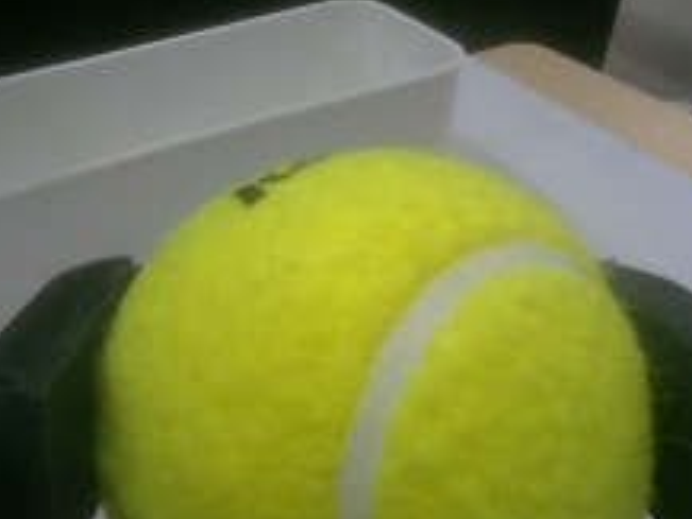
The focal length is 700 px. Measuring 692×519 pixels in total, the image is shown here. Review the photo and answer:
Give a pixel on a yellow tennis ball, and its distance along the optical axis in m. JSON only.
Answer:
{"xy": [374, 402], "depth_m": 0.060}

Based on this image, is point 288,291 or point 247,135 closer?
point 288,291

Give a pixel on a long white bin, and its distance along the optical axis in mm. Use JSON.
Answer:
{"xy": [81, 176], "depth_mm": 233}

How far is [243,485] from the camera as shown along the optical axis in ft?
0.201

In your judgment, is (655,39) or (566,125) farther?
(655,39)

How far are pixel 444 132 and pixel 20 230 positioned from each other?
0.596ft

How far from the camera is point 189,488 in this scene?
0.064 m

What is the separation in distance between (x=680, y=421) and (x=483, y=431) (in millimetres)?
31

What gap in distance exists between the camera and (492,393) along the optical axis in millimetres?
62

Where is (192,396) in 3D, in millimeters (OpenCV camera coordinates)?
(-14, 13, 64)

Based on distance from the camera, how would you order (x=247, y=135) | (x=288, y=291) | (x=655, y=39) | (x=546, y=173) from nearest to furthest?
(x=288, y=291)
(x=247, y=135)
(x=546, y=173)
(x=655, y=39)

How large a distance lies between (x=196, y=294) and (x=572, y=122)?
16.77 inches

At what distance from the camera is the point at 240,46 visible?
0.334 m

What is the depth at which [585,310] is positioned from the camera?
7.2cm

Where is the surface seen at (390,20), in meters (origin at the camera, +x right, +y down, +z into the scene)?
(0.021, -0.117, 0.340)

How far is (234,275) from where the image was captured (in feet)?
0.217

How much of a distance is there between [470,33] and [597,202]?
1.019 metres

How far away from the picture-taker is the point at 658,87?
1981 millimetres

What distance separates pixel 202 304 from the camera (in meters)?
0.066
